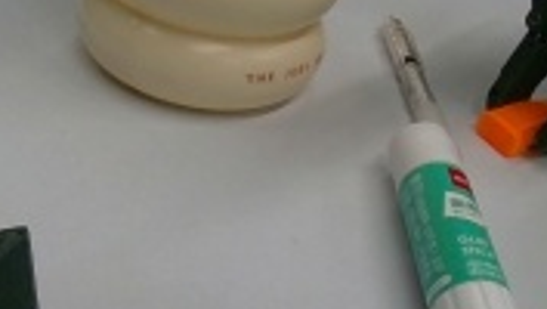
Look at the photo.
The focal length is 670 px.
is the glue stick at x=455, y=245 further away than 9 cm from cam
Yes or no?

yes

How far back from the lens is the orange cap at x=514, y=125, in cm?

29.6 cm

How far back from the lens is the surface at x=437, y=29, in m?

0.395 m

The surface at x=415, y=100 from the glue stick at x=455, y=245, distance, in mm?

119 mm

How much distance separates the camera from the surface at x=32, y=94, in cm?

25.8 cm

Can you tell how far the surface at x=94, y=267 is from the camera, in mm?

196 mm

